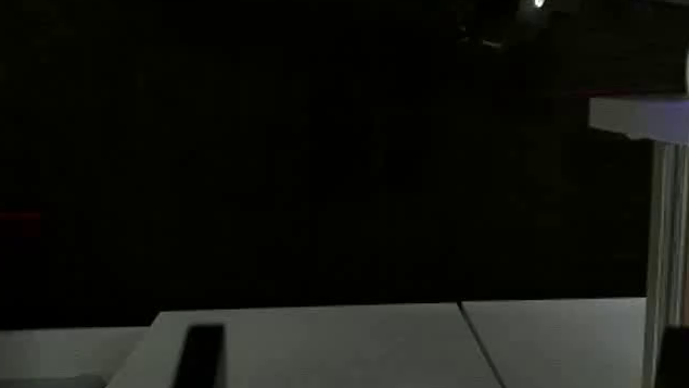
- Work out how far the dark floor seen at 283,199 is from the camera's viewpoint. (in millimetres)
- approximately 1310 millimetres
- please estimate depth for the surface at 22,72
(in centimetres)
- approximately 126.8 centimetres
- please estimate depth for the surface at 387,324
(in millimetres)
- approximately 1061 millimetres
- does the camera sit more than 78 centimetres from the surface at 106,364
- yes
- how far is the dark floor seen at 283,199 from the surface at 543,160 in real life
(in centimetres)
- approximately 42.2 centimetres
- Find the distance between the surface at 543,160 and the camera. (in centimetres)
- approximately 131.7 centimetres
